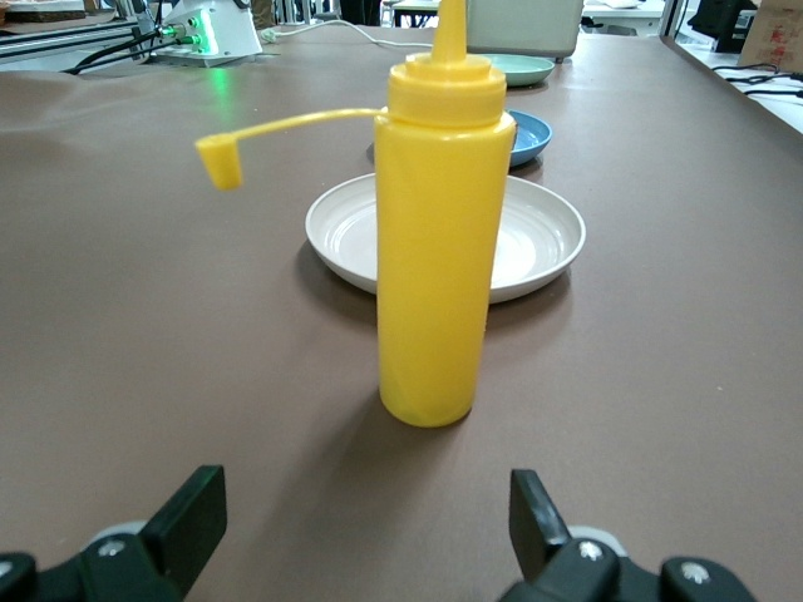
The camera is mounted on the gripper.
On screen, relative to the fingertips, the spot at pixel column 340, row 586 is lower.
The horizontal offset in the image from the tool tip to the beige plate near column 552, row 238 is 12.2 cm right.
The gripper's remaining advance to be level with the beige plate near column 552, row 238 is 20.4 cm.
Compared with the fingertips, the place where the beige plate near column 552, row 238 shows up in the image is higher.
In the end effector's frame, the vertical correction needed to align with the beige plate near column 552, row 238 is 8.4 cm up.
